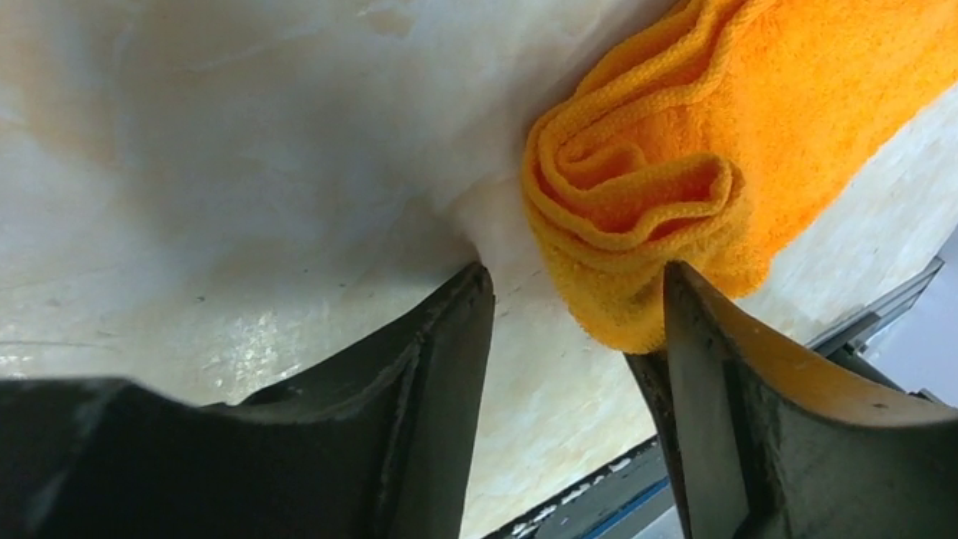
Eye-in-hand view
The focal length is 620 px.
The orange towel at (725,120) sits 5.2 centimeters from the gripper's fingertips.
